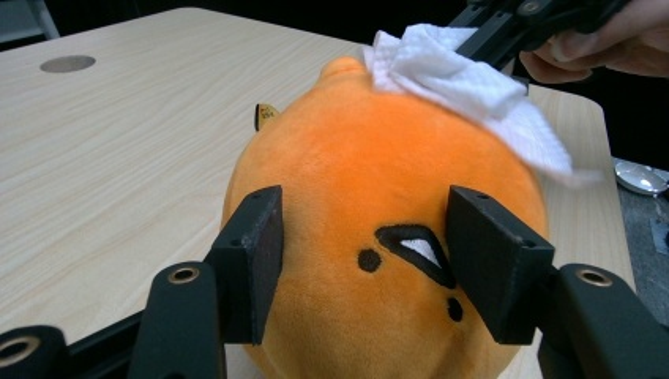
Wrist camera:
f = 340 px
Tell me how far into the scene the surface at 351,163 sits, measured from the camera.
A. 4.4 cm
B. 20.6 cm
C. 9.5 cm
C. 9.5 cm
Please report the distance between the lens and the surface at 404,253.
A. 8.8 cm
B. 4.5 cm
A. 8.8 cm
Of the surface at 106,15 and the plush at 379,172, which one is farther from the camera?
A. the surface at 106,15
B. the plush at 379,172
A. the surface at 106,15
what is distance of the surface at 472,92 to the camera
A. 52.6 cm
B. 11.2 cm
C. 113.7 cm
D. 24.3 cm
B. 11.2 cm
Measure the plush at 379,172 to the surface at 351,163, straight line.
0.8 cm.
